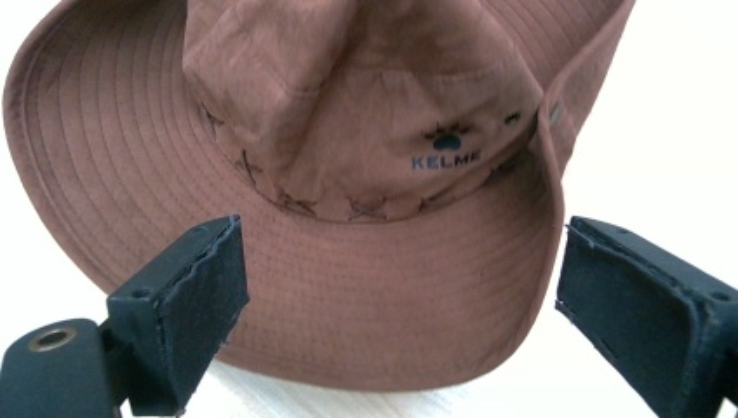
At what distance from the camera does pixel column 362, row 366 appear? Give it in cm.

approx. 16.6 centimetres

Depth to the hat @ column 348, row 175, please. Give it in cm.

approx. 19.4 centimetres

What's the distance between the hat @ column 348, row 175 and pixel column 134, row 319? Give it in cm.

approx. 14.0 centimetres

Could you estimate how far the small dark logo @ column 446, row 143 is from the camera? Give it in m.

approx. 0.180 metres

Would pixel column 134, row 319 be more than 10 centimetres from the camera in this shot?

nope

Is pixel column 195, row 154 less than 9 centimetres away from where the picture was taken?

nope

